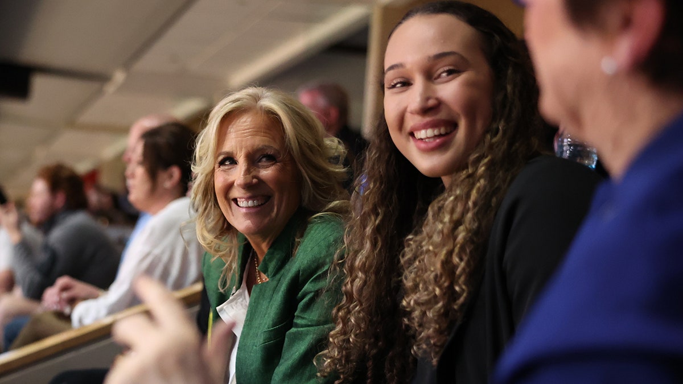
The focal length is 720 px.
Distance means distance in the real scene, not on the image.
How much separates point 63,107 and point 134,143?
33.2ft

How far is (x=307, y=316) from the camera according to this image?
171cm

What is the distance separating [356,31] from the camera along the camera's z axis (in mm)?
7902

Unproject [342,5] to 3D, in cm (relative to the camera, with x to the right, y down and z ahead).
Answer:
(1, -184, 709)

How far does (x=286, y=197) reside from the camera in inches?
79.0

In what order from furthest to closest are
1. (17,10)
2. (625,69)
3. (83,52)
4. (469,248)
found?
(83,52) → (17,10) → (469,248) → (625,69)

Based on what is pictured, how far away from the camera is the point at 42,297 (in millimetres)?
4047

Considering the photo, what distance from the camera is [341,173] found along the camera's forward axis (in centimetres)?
213

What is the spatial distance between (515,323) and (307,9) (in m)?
6.51

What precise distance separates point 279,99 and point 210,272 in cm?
58

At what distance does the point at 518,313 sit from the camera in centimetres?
105

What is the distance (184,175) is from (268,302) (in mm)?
1785

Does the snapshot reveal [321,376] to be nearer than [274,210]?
Yes

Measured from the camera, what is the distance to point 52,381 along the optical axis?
277 cm

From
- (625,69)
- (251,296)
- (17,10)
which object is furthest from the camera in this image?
(17,10)

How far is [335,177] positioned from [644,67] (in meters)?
1.59

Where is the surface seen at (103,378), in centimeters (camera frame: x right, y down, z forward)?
(-91, 71, 274)

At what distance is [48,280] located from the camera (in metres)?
4.02

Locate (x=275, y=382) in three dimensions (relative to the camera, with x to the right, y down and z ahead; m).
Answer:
(-0.15, 0.45, 1.69)

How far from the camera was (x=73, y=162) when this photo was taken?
21297 mm

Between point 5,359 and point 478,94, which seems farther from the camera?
point 5,359

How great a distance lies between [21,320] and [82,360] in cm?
101

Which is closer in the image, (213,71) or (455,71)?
(455,71)
